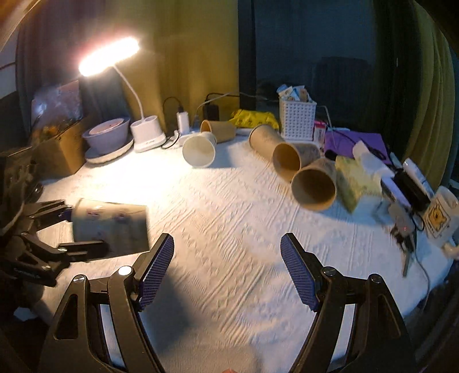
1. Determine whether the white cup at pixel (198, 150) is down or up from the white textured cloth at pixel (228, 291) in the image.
Up
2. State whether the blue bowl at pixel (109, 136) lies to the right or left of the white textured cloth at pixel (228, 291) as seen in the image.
Left
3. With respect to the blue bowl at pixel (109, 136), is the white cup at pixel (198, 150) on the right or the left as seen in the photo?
Right
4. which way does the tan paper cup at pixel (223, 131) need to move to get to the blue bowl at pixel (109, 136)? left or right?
Left
